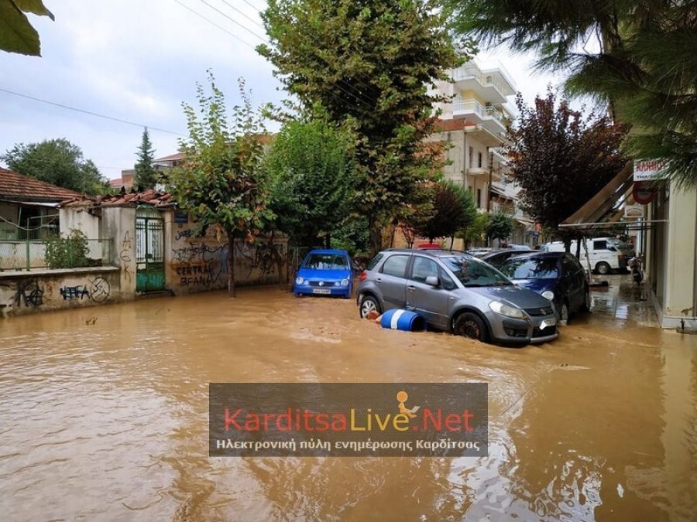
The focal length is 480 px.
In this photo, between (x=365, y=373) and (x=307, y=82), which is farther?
(x=307, y=82)

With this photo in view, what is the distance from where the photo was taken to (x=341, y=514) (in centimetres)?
313

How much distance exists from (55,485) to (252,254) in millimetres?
14494

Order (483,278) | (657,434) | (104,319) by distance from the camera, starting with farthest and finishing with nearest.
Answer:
(104,319) → (483,278) → (657,434)

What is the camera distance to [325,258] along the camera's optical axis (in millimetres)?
14664

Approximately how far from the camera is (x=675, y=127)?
3.10 metres

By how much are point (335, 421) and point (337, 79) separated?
13.3m

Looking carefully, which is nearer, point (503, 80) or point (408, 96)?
point (408, 96)

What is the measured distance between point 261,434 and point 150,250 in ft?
36.3

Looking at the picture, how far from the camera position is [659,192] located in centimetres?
1131

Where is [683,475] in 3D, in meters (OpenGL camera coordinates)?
(2.57, -1.65, -3.65)

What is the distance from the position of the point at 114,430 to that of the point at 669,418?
5484mm

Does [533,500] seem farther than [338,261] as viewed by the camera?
No

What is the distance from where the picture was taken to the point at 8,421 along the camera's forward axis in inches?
183

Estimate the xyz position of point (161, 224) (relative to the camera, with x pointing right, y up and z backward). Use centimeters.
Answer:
(-561, 109, -1428)

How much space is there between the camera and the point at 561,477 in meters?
3.62

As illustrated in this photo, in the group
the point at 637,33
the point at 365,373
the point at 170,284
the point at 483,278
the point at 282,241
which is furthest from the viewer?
the point at 282,241

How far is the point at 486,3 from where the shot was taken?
2869 mm

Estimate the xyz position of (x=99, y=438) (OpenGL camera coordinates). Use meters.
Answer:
(-2.22, -1.58, -4.23)

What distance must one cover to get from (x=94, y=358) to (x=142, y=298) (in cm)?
673

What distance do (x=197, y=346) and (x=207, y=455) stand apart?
166 inches

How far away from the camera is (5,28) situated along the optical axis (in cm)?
107

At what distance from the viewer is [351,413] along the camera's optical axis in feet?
15.9
